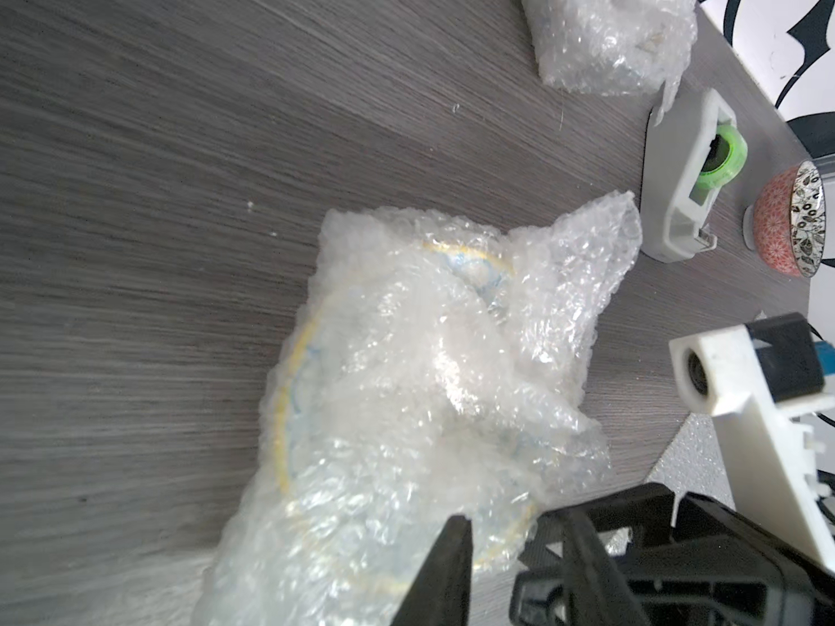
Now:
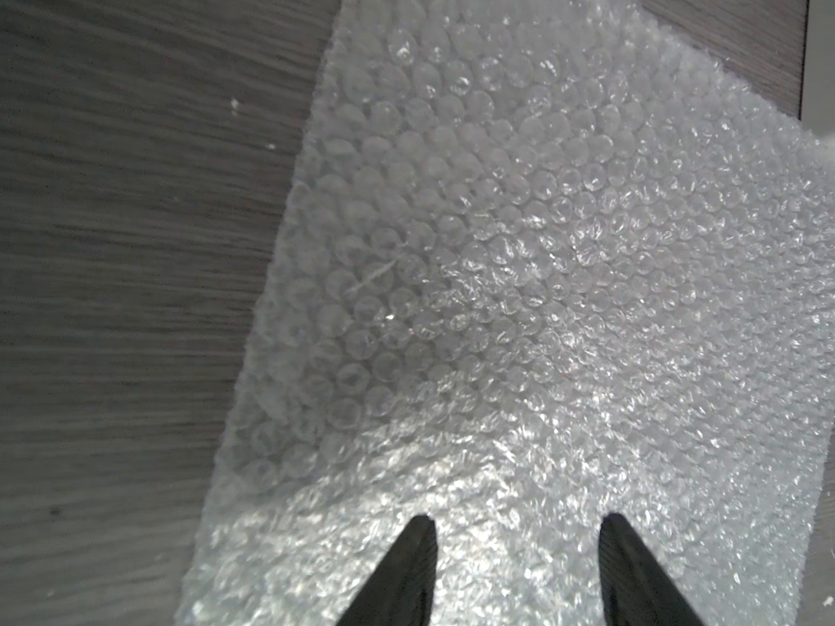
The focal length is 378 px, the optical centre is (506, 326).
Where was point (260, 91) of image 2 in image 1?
[269, 196]
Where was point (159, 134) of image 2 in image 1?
[194, 223]
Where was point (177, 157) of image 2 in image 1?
[205, 240]
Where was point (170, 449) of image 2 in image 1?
[178, 452]
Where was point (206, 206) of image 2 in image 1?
[223, 274]
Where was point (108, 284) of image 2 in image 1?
[144, 329]
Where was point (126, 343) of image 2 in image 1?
[153, 372]
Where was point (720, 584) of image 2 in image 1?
hidden
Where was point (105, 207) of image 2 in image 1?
[148, 273]
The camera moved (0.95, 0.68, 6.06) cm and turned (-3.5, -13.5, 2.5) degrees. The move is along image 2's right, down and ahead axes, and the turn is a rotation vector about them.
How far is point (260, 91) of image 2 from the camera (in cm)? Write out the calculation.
In image 1: (269, 196)
Lens distortion: small, but non-square pixels can throw off triangulation
Estimated depth ≈ 10.6 cm
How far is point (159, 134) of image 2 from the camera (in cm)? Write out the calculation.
In image 1: (194, 223)
Lens distortion: small, but non-square pixels can throw off triangulation
Estimated depth ≈ 9.8 cm
